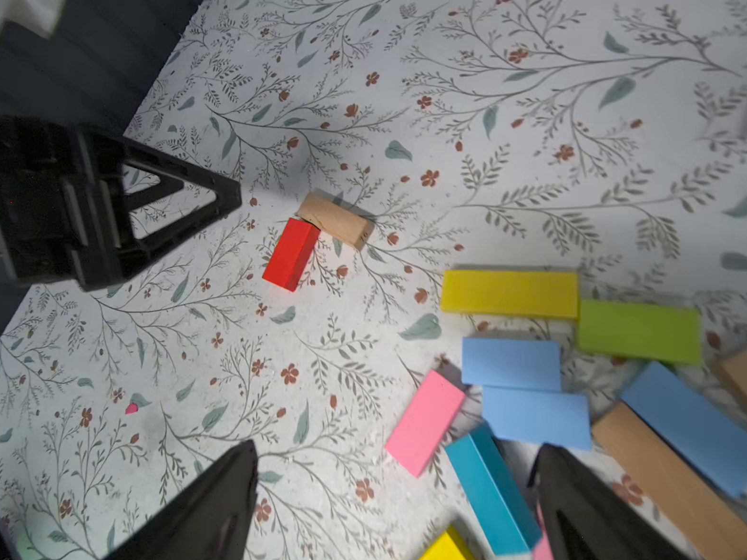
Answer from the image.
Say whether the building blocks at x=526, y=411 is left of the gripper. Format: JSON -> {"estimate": false}
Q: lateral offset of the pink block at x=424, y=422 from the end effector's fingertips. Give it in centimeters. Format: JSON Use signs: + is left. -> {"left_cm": -1.5}
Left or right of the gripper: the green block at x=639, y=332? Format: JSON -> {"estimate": "right"}
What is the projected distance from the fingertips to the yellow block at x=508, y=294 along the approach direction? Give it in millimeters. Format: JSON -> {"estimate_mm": 132}
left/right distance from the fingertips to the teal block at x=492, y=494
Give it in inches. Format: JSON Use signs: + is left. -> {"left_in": -2.0}
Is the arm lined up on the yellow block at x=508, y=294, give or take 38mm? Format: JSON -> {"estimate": false}
